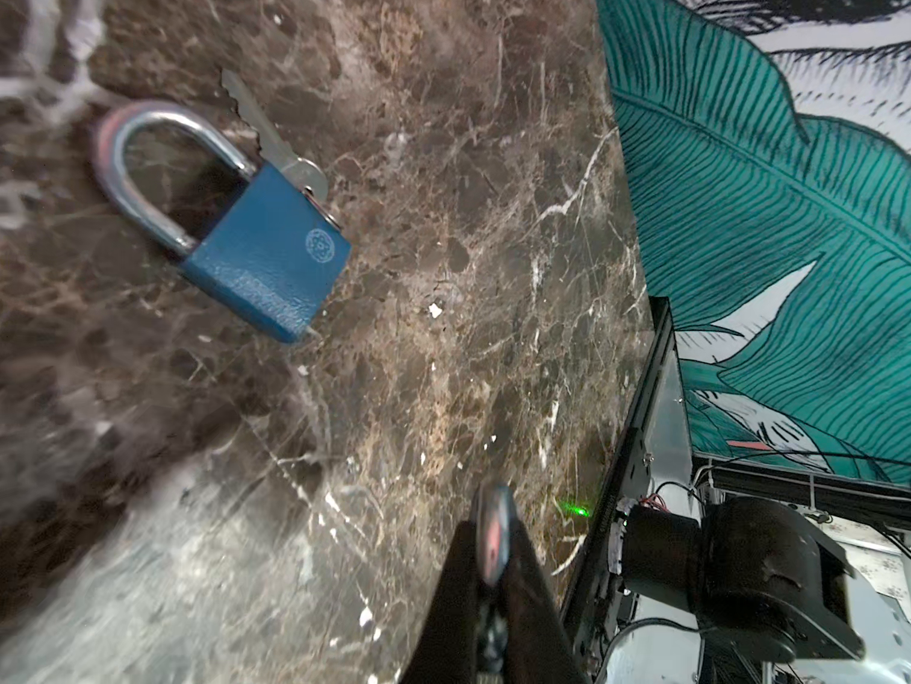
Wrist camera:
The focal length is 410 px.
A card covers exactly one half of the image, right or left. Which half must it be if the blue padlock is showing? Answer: right
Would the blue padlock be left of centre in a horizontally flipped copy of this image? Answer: no
